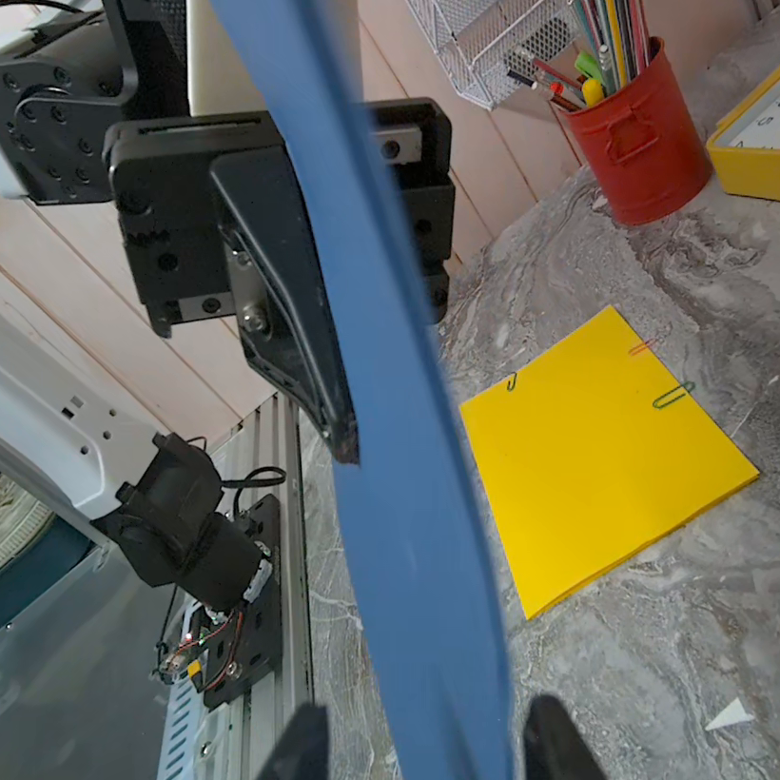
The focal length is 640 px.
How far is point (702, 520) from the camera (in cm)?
35.1
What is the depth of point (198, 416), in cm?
84.7
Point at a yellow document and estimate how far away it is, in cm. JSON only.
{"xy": [605, 458], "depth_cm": 42.3}
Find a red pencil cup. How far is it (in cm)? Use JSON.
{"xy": [636, 132], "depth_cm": 53.0}
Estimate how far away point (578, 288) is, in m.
0.580
